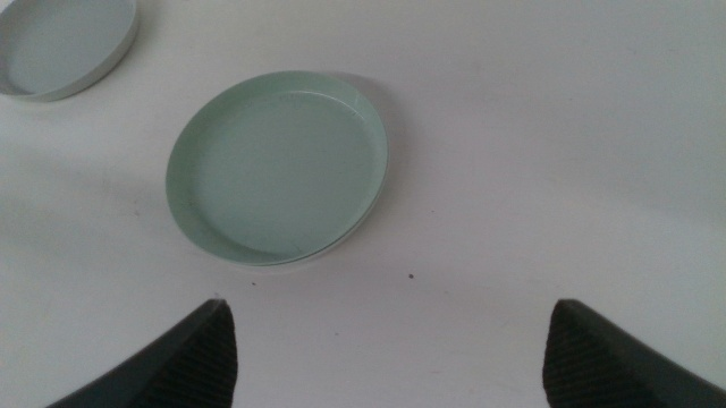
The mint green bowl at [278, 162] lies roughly 13.4 in from the fingertips.
